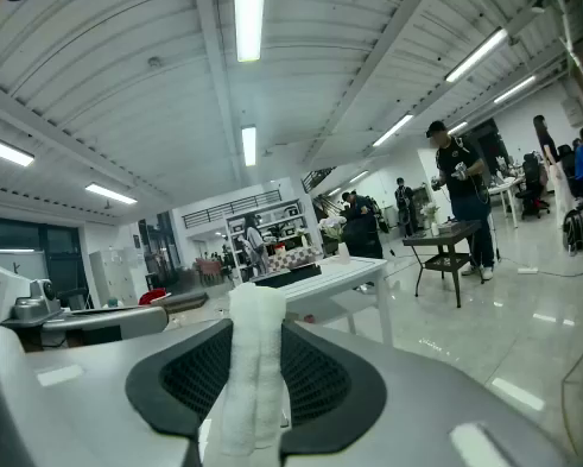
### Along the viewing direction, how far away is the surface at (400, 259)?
roughly 3.305 metres

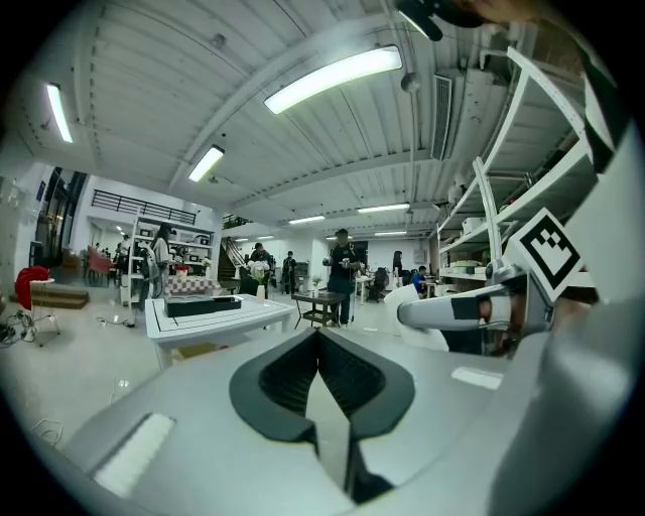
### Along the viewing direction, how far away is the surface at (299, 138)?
roughly 1.905 metres

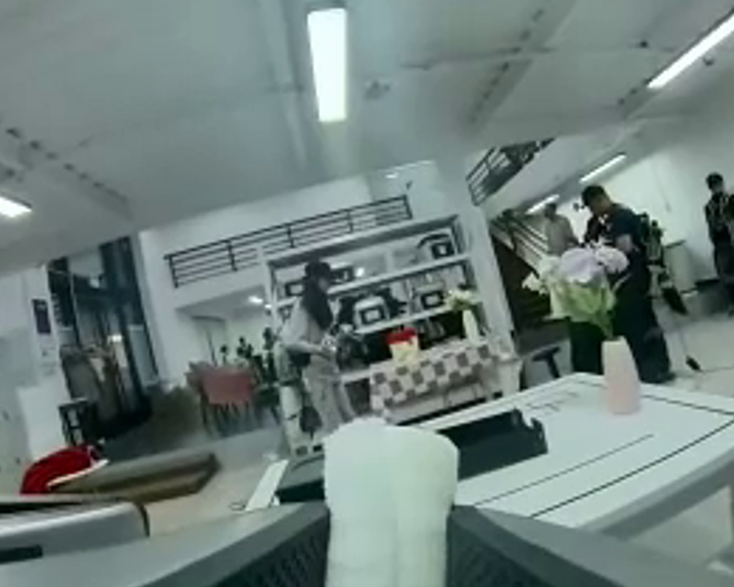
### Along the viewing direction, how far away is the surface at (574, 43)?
roughly 3.063 metres

